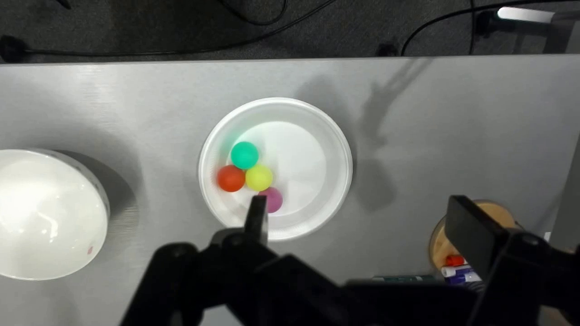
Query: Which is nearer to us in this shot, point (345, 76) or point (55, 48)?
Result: point (345, 76)
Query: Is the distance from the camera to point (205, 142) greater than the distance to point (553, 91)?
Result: no
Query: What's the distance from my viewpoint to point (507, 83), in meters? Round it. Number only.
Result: 0.52
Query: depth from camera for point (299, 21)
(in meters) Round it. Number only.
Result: 1.14
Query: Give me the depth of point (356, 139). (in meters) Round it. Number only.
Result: 0.51
